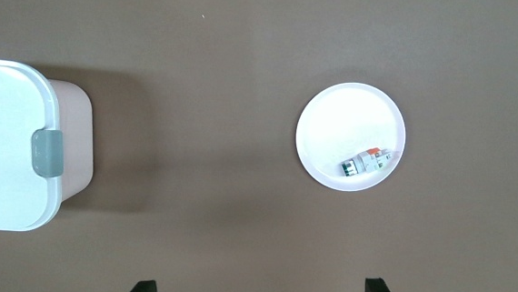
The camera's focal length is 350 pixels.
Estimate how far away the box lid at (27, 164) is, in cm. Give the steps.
Physical span ≈ 22.8 cm
Edges: (27, 66), (27, 229)
Apparent span = 229 - 66 = 163 px
Distance = focal length * physical span / apparent span = 350 * 22.8 / 163 = 49.0 cm
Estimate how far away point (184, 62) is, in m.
0.60
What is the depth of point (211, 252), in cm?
65.6
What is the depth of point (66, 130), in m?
0.51
